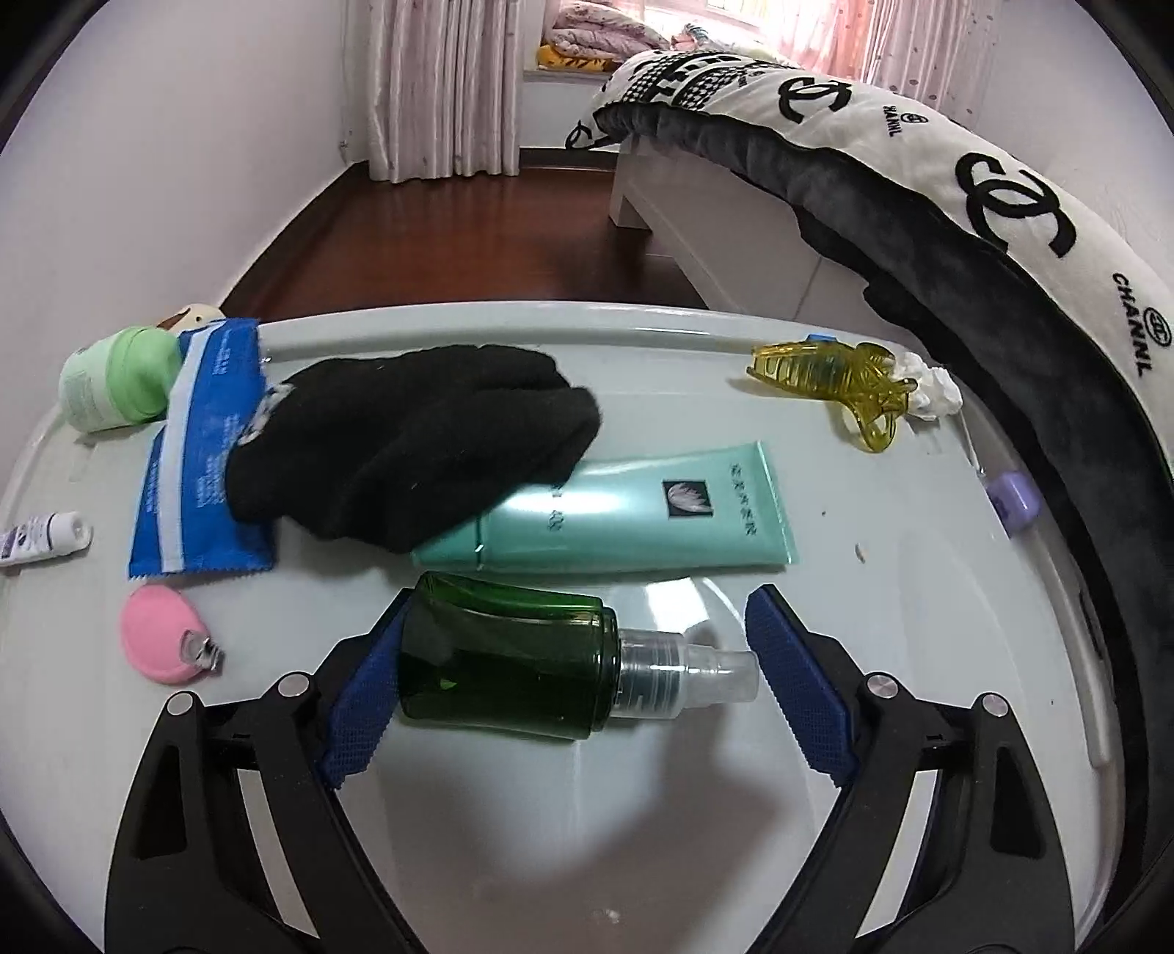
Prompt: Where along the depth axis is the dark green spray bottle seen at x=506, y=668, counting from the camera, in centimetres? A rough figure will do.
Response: Approximately 9 centimetres.

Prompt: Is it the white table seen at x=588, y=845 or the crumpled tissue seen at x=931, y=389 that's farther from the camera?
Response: The crumpled tissue is further away.

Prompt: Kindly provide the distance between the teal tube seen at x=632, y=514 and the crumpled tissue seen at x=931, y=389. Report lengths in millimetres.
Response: Estimated: 192 millimetres.

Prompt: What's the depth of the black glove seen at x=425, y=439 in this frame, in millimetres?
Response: Close to 104 millimetres.

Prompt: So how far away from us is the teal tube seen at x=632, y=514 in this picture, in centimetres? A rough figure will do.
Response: Estimated at 12 centimetres.

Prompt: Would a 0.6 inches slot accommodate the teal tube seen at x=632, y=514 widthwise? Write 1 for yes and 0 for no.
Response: 0

